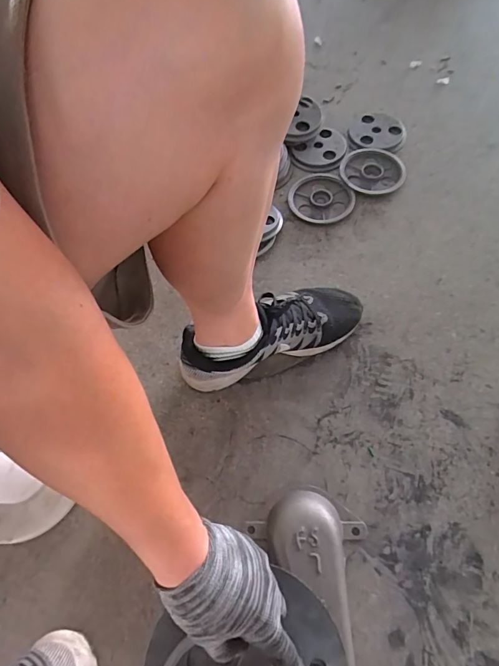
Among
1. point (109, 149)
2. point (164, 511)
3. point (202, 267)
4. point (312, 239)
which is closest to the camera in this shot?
point (109, 149)

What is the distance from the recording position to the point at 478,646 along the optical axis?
0.483m

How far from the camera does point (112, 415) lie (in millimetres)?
245

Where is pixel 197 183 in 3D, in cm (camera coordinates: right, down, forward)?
(-3.4, -9.7, 27.0)

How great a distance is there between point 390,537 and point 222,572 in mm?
285

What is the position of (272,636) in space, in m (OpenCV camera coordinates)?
(0.020, 0.258, 0.354)

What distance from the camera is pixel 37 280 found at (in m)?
0.205

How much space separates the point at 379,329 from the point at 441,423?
0.167 metres

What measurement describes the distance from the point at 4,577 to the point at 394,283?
2.353 feet

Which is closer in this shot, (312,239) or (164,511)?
(164,511)

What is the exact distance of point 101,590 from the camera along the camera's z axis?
54.3 cm

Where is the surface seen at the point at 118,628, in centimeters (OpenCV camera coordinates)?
(-16.3, 36.9, 52.1)

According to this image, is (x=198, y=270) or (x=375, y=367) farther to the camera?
(x=375, y=367)

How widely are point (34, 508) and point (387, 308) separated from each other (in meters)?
0.607

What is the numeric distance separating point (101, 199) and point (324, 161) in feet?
2.272

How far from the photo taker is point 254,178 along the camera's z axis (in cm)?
29.1

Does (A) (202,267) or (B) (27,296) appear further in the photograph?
(A) (202,267)

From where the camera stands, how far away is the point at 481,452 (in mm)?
574

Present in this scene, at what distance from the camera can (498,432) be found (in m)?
0.582

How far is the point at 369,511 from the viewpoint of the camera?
1.816 feet

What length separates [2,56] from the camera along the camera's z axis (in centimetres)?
20.0

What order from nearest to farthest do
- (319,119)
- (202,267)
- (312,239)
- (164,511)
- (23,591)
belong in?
(164,511), (202,267), (23,591), (312,239), (319,119)

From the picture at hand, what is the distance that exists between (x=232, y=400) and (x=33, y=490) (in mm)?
301
